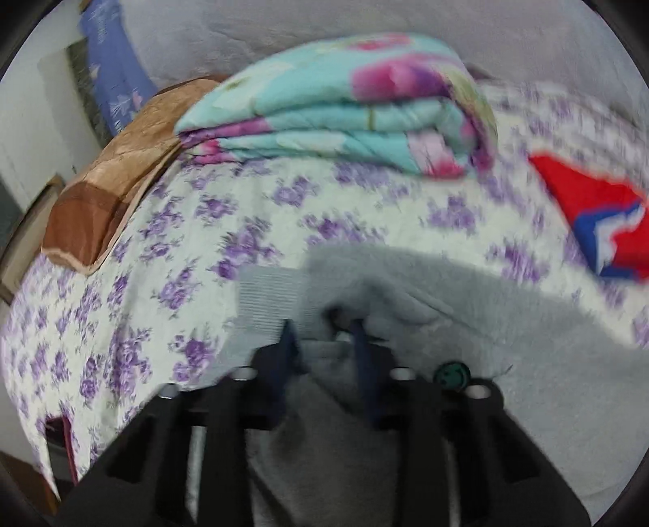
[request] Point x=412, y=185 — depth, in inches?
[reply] 8.8
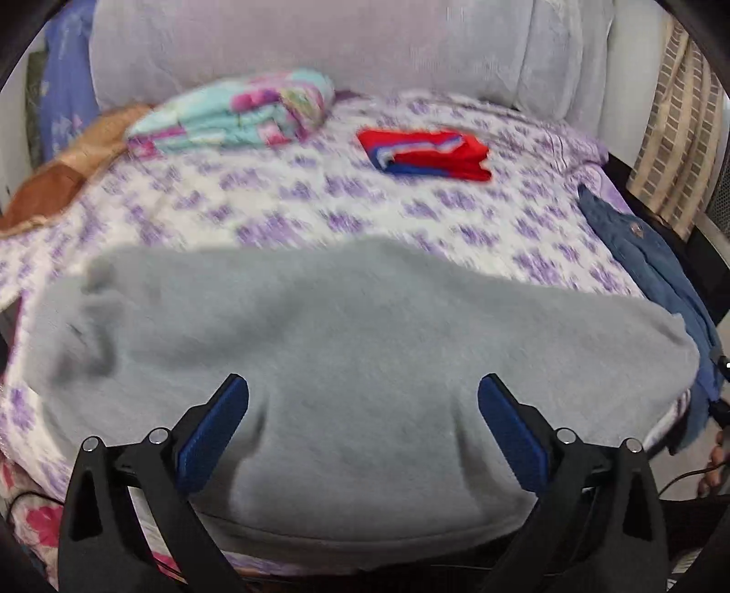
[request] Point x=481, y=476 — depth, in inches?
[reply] 5.0
